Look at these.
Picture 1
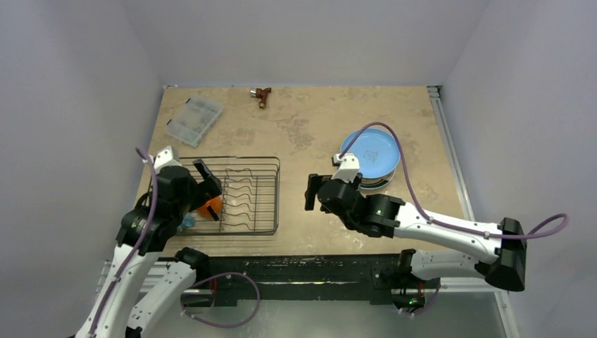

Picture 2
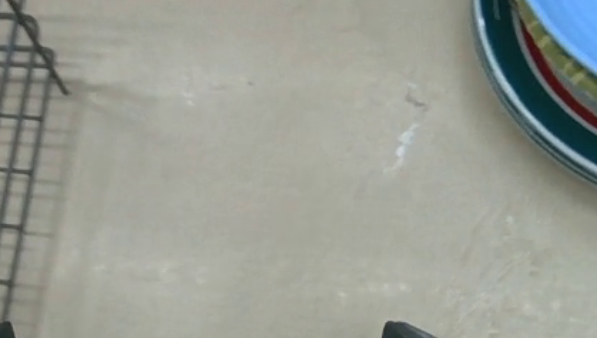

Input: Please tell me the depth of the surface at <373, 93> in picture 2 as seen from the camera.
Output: 331 mm
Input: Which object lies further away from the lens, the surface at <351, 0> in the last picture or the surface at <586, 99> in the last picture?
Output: the surface at <351, 0> in the last picture
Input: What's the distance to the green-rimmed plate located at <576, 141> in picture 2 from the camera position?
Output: 279 mm
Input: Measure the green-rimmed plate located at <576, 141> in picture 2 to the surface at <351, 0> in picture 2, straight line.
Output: 136 mm
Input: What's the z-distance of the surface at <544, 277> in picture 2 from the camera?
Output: 302 mm
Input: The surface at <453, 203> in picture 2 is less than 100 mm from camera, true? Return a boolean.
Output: false
